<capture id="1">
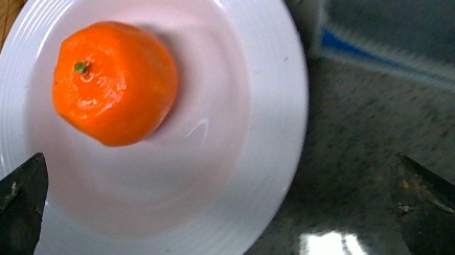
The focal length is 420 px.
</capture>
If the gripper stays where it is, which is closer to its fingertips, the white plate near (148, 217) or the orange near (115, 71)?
the orange

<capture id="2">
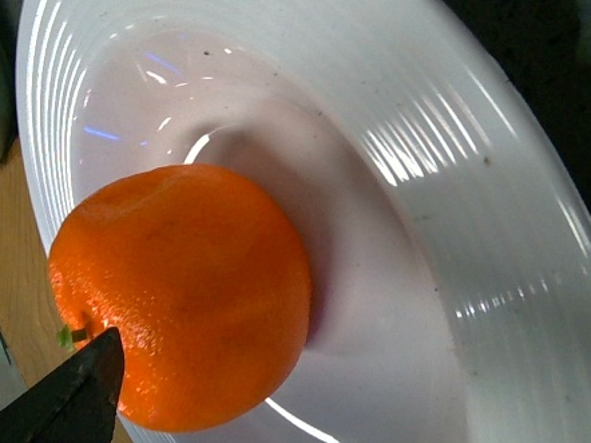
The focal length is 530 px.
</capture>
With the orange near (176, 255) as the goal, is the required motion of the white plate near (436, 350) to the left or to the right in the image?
left

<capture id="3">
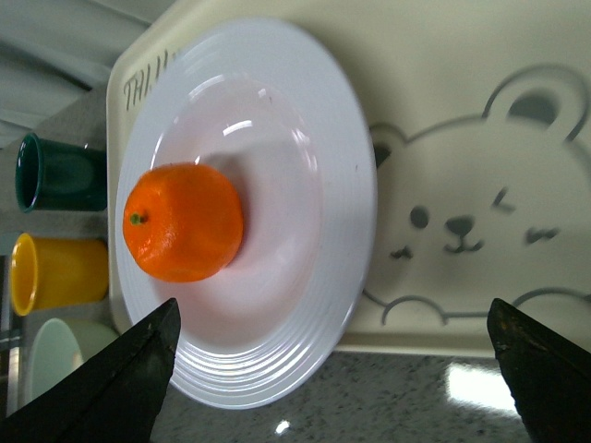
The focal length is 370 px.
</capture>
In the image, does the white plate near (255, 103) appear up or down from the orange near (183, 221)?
up

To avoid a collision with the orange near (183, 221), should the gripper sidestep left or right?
right

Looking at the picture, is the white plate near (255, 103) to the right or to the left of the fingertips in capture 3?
left

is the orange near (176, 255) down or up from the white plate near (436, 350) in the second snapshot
up

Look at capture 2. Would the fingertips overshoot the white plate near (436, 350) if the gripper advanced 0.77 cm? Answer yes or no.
no

